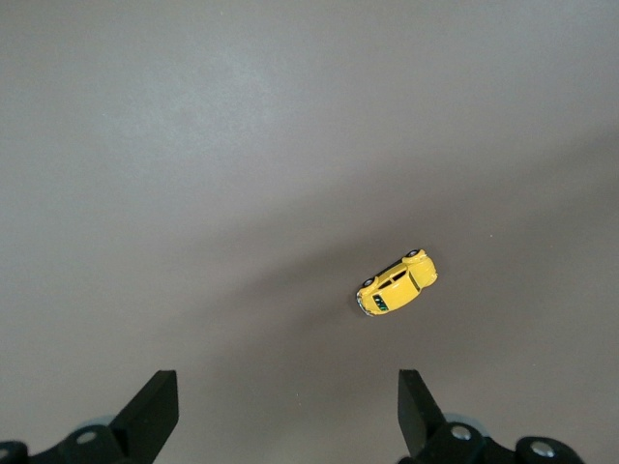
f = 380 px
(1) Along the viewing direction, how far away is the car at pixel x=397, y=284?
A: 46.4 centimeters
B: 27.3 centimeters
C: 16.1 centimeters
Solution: A: 46.4 centimeters
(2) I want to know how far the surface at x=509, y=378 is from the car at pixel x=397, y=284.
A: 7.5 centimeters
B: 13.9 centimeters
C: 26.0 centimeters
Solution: C: 26.0 centimeters
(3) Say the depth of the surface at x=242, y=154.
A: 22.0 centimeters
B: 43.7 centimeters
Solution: B: 43.7 centimeters
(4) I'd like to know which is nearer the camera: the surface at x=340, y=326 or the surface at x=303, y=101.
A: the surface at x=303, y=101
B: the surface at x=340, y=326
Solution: A: the surface at x=303, y=101
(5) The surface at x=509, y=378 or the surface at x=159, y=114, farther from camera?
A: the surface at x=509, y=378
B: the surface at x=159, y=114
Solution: A: the surface at x=509, y=378
